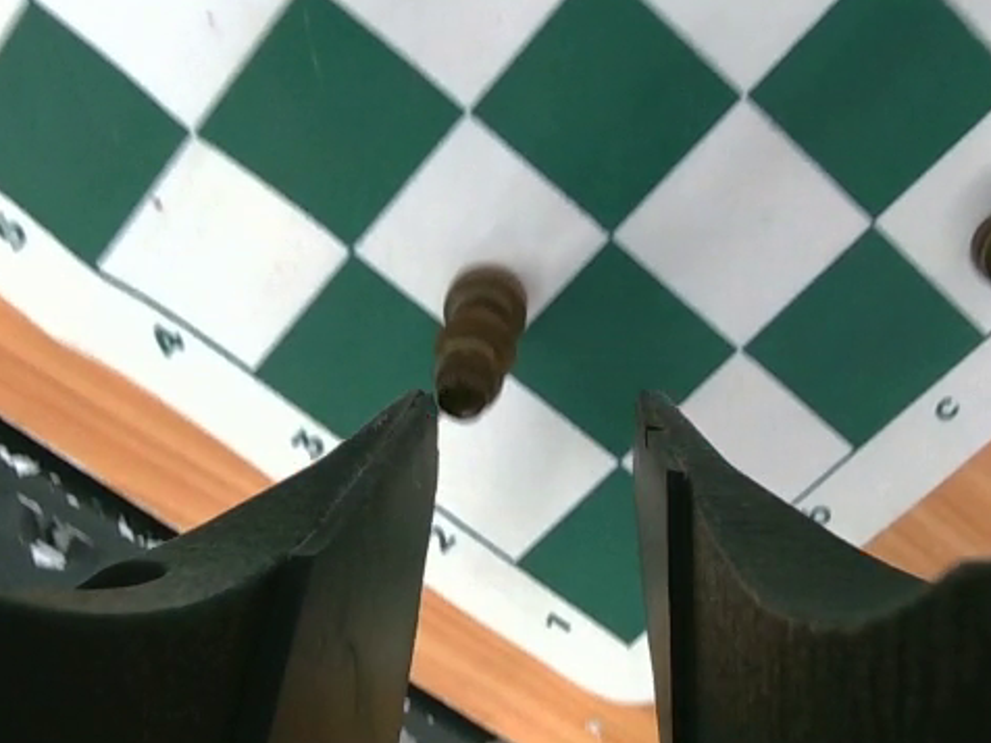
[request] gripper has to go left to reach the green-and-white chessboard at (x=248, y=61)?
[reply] yes
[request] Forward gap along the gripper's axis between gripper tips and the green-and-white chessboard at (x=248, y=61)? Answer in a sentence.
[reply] The along-axis distance from the fingertips to the green-and-white chessboard at (x=248, y=61) works out to 5.9 cm.
